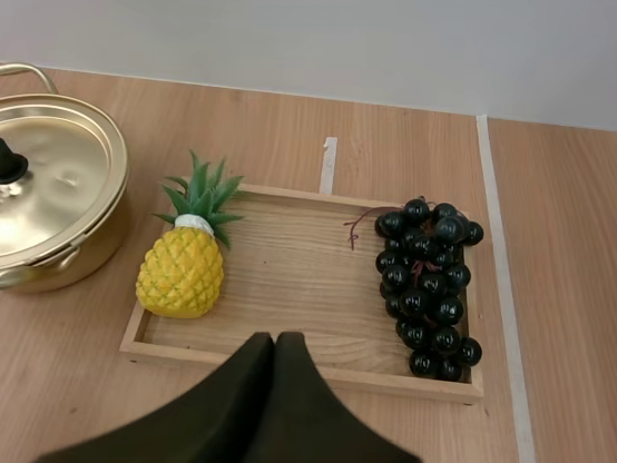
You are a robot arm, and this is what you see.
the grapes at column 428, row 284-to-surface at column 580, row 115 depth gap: 15 cm
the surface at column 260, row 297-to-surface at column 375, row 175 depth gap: 8 cm
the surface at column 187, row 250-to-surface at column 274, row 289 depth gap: 5 cm
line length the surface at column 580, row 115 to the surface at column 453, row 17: 19 cm
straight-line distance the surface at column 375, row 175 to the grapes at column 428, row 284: 16 cm
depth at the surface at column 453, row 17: 38 cm
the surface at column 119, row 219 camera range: 36 cm
